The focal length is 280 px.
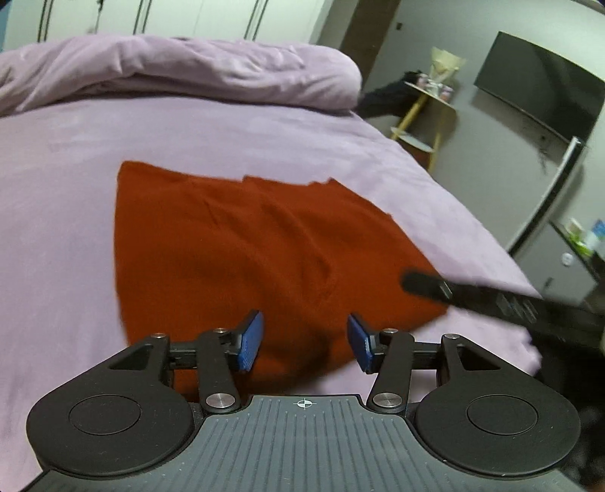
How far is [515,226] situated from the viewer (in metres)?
1.486

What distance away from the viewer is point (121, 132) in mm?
401

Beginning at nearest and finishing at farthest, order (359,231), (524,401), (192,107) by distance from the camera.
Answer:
(524,401) < (359,231) < (192,107)

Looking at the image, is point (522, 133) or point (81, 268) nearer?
point (81, 268)

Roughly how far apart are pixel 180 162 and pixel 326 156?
11.11 inches

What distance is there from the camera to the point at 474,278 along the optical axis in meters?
0.374

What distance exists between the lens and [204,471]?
0.128ft

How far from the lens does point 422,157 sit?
6.732 feet

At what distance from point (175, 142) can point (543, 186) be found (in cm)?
194.1

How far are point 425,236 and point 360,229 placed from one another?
0.158m

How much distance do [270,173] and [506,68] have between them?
79.68 inches

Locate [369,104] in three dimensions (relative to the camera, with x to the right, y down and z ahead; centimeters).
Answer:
(56.7, -124.5, 214.1)

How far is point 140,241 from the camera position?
0.614 ft

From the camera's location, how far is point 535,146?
127.7 centimetres

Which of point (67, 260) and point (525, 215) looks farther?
point (525, 215)

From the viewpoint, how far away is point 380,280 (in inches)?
11.15

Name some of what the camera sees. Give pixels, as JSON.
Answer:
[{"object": "purple bedspread", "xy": [57, 235]}, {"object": "red knit garment", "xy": [242, 246]}]

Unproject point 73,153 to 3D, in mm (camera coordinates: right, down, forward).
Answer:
(-361, -153, 318)
